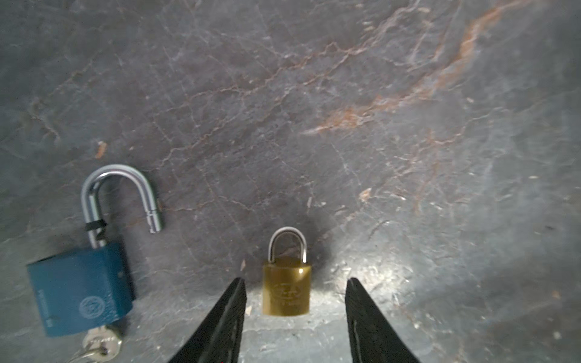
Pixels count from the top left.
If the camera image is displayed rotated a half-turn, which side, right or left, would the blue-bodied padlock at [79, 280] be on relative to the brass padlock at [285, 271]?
right
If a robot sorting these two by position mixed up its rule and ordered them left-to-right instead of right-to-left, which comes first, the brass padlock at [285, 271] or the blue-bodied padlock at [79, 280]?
the blue-bodied padlock
